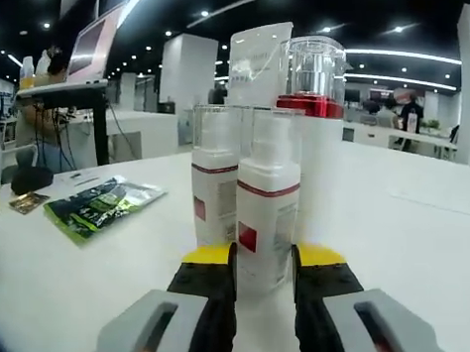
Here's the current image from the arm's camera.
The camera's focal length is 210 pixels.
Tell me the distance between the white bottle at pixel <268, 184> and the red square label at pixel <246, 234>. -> Roughly 1.3 inches in a straight line.
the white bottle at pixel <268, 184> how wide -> 1.2 inches
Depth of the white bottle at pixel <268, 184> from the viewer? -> 3.8 inches, roughly.
